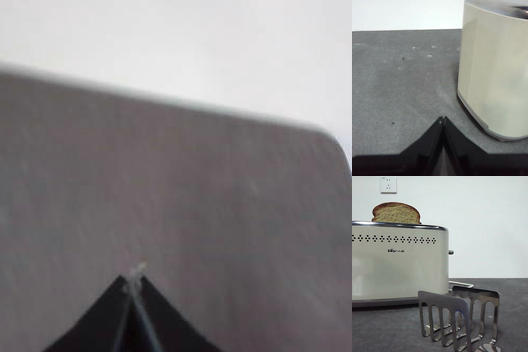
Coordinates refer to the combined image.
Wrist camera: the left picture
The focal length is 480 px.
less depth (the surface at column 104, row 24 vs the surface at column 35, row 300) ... surface at column 35, row 300
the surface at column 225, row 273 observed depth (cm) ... 65.9
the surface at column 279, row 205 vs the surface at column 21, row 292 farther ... surface at column 279, row 205
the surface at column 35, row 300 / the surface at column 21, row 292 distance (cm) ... 2.0
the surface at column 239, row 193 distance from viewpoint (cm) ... 76.0
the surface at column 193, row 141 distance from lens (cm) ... 80.3
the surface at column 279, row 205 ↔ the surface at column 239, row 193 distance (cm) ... 6.7
